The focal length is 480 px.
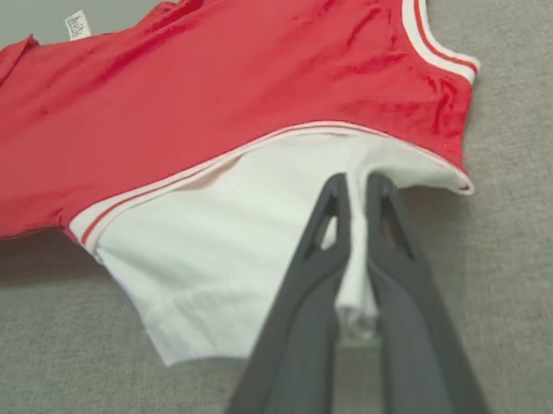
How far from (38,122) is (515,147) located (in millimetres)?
316

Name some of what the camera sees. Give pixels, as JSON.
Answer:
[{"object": "white sleeve", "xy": [250, 246]}]

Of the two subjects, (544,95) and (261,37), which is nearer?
(544,95)

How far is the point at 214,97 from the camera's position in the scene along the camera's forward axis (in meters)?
0.28

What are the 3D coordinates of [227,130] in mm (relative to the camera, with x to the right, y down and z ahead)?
(-26, -41, 257)

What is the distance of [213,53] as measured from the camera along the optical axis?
0.31m

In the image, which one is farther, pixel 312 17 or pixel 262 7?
pixel 262 7

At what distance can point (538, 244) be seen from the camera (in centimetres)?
16.4

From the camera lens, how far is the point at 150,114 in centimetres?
29.5

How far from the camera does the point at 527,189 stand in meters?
0.18

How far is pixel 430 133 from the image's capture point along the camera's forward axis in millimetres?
206

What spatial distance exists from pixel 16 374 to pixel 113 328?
0.05 m

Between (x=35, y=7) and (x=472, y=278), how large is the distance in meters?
0.87

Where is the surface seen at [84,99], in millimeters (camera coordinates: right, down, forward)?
(-132, -76, 352)

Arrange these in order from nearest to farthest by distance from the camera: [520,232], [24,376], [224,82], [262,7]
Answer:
[520,232], [24,376], [224,82], [262,7]

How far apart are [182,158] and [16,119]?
182 millimetres

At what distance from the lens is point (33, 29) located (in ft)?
2.79

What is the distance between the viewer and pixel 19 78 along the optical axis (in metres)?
0.41
